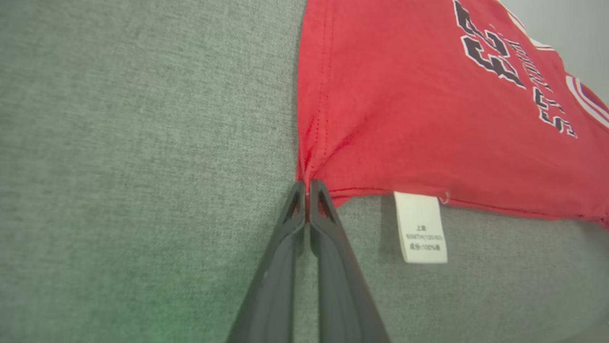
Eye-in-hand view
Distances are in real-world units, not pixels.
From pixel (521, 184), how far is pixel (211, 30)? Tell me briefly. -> The straight-line distance between pixel (521, 184) and pixel (211, 30) is 8.8 inches.
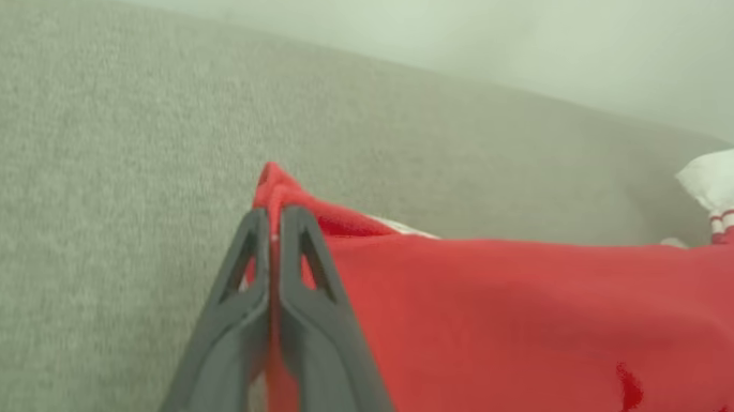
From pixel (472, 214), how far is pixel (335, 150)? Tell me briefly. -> The straight-line distance between pixel (472, 214) and pixel (335, 150) is 2.8 inches.
